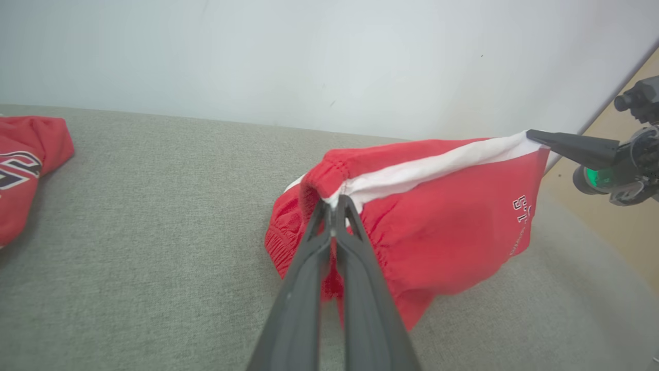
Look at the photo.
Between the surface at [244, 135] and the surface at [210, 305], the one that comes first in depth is the surface at [210, 305].
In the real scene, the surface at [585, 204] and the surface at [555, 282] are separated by 118 centimetres, point to point.
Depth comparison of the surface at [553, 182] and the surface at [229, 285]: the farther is the surface at [553, 182].
